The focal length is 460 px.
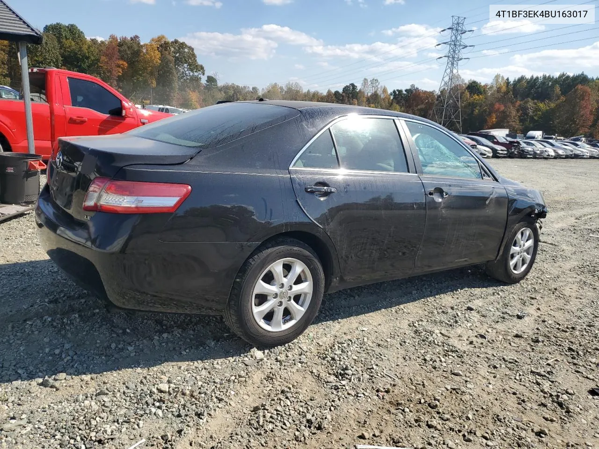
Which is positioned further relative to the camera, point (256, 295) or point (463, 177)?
point (463, 177)

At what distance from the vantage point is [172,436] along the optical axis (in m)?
2.21

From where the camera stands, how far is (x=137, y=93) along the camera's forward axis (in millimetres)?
79750

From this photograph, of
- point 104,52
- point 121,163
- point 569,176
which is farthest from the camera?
point 104,52

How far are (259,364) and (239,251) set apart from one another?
0.76 meters

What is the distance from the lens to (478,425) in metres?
2.47

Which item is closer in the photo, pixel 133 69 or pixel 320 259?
pixel 320 259

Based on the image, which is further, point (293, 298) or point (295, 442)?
point (293, 298)

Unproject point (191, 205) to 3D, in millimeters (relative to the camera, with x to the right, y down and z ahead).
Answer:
(-612, -110, 2578)

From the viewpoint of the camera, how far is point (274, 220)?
9.29 feet

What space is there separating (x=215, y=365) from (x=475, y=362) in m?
1.77

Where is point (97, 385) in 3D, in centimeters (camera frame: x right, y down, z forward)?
(-113, 90, 254)

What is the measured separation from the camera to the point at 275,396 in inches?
102

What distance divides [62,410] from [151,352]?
67 cm

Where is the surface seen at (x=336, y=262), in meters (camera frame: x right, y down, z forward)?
(0.26, 0.27, 3.23)

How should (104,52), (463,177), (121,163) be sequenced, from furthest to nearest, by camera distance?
1. (104,52)
2. (463,177)
3. (121,163)

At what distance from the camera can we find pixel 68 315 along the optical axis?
3.23 m

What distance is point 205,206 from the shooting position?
261 cm

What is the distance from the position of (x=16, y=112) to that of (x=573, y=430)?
27.1 ft

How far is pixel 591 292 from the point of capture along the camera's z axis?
15.5ft

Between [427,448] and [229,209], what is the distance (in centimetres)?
165

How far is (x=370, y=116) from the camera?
12.0ft

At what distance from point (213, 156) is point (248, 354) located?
131 cm
